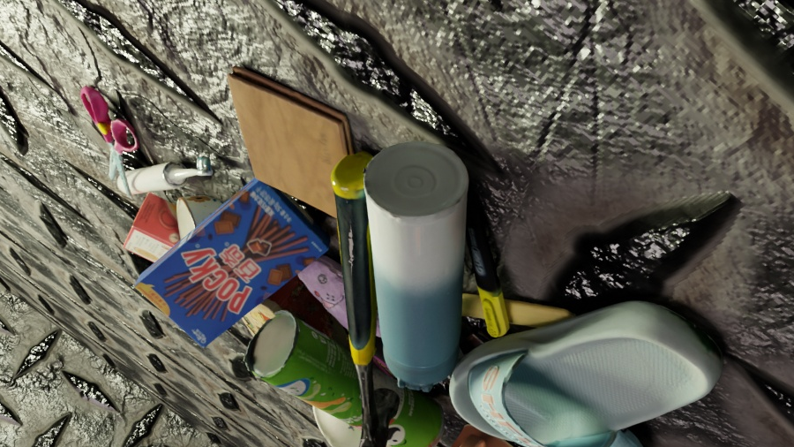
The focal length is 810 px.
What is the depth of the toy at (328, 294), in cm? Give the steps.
Edges: (300, 271), (347, 328)
True size across the line of sight ≈ 7.0 cm
Size in the image = √((347 − 300)² + (328 − 271)²) = 74 px
Depth = focal length × true size / size in the image = 810 × 7.0 / 74 = 76.6 cm
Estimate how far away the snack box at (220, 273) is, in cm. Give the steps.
Edges: (164, 313), (297, 206)
True size across the line of sight ≈ 15.0 cm
Size in the image = √((297 − 164)² + (313 − 206)²) = 171 px
Depth = focal length × true size / size in the image = 810 × 15.0 / 171 = 71.1 cm
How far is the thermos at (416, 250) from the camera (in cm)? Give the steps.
Edges: (416, 141), (416, 389)
True size across the line of sight ≈ 17.6 cm
Size in the image = 389 − 141 = 248 px
Depth = focal length × true size / size in the image = 810 × 17.6 / 248 = 57.5 cm
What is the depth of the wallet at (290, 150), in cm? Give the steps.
Edges: (230, 92), (353, 152)
True size across the line of sight ≈ 10.1 cm
Size in the image = √((353 − 230)² + (152 − 92)²) = 137 px
Depth = focal length × true size / size in the image = 810 × 10.1 / 137 = 59.7 cm
